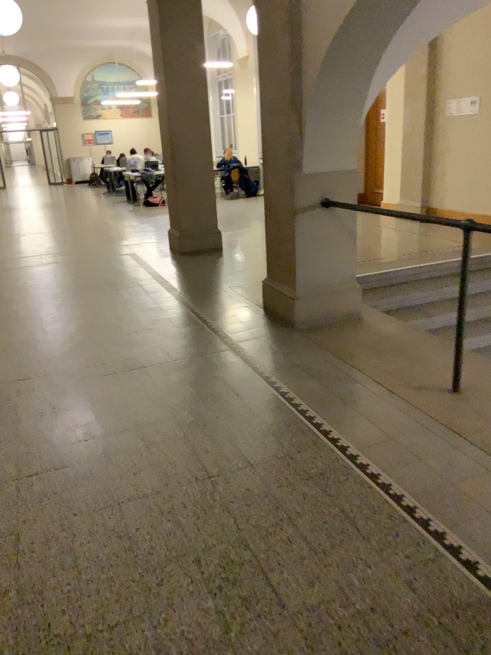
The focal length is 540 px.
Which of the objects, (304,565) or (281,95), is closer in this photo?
(304,565)

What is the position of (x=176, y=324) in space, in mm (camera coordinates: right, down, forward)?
(-557, 38, 4441)

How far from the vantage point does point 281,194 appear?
4000mm

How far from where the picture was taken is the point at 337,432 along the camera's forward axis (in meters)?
2.70

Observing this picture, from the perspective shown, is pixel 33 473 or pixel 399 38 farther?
pixel 399 38

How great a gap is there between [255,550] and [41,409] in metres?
1.73

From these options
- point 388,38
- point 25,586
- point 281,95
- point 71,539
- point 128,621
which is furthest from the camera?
point 281,95

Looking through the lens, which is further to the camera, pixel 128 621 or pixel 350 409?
pixel 350 409

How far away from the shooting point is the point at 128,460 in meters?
2.59

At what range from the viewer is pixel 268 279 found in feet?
14.5

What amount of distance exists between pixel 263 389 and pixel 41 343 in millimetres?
1960

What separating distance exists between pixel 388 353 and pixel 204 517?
75.4 inches

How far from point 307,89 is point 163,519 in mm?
2885

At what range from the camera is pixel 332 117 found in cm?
372

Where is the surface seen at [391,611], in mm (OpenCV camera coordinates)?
(454, 900, 1674)

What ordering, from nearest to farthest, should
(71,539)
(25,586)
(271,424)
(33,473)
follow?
(25,586) < (71,539) < (33,473) < (271,424)

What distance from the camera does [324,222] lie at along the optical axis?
4055 millimetres

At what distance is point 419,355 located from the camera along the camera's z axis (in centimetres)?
354

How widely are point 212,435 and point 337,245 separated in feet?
6.55

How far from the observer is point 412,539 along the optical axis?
6.47 ft

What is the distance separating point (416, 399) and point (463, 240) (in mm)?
894

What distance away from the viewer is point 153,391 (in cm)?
329

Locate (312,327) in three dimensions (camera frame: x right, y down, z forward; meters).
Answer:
(0.52, 0.06, 4.15)
